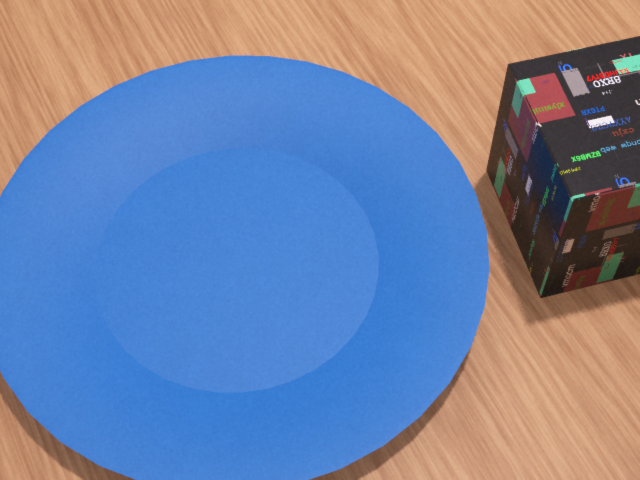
Say the depth of the plate at 237,272. [cm] Just the number.
Answer:
46.8
Please report the distance between the lens and point 75,451. [cm] Just the number.
Answer:
43.0
Along the viewing direction, how far away is point 401,237 in cm? Just the number.
Answer:
47.2
Give me the range from the camera to point 614,52. [cm] Just the number.
Answer:
43.9
What's the distance to point 198,219 from the camera position in cm? Just the number.
Answer:
48.3
How far is point 401,237 to point 198,219 in cm? Just the number.
Answer:
9.0
How far is point 198,359 from where the picture was taken in cm? Just the number.
Answer:
44.6
